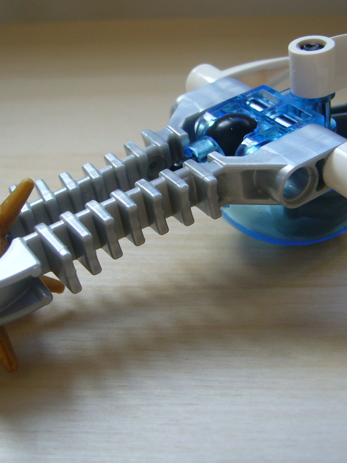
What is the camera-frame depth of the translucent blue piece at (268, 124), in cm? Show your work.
Opposite edges: (195, 134), (333, 96)
Physical size across the view ≈ 2.5 cm
Apparent size = √((333 - 195)² + (134 - 96)²) = 143 px
Focal length ≈ 620 px
Depth = focal length × physical size / apparent size = 620 × 2.5 / 143 = 10.8 cm
